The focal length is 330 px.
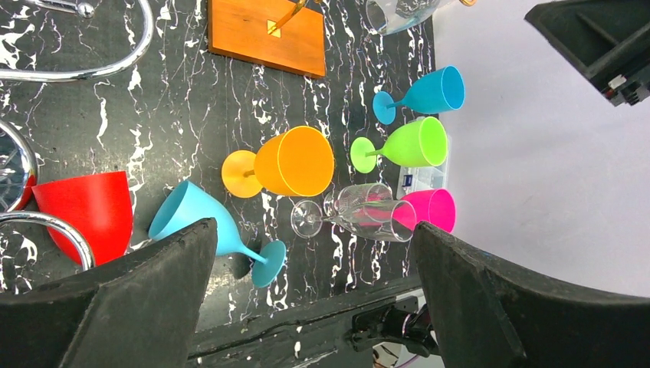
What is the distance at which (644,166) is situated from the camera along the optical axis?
584mm

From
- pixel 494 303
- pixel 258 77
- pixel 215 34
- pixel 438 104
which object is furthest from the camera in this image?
pixel 438 104

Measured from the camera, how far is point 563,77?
0.681 metres

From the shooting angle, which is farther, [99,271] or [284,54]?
[284,54]

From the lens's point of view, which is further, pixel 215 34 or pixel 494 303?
pixel 215 34

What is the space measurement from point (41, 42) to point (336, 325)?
1.979 ft

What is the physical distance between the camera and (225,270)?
0.493 metres

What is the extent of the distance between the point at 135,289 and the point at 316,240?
52.3 centimetres

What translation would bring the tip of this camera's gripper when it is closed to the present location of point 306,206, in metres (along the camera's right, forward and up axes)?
(-0.019, 0.444, -0.017)

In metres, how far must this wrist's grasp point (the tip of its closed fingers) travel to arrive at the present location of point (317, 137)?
0.273

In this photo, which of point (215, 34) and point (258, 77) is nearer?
point (215, 34)

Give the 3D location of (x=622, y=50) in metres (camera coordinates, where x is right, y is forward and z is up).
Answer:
(0.217, 0.235, 0.098)

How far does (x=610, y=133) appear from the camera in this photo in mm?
621

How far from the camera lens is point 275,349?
53.9 cm

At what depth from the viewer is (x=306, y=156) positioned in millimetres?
431

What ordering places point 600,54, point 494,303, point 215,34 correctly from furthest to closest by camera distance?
point 215,34, point 600,54, point 494,303

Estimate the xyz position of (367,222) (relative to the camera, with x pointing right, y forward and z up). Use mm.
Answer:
(75, 513, -55)

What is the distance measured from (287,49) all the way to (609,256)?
0.714 metres

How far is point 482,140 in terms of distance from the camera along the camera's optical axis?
817 millimetres

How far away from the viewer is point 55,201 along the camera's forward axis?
1.054 feet

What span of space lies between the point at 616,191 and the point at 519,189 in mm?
170

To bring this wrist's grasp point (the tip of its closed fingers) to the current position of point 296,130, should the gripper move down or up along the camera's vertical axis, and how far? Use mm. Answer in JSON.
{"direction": "up", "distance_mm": 85}

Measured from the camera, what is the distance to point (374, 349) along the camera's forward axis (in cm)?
67.6

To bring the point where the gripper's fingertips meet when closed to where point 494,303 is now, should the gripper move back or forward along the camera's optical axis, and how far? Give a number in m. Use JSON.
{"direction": "back", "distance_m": 0.069}

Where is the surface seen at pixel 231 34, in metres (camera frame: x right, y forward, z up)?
(-0.132, 0.501, 0.231)

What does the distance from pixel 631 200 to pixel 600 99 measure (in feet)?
0.653

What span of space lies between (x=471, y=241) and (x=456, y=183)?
15.2 centimetres
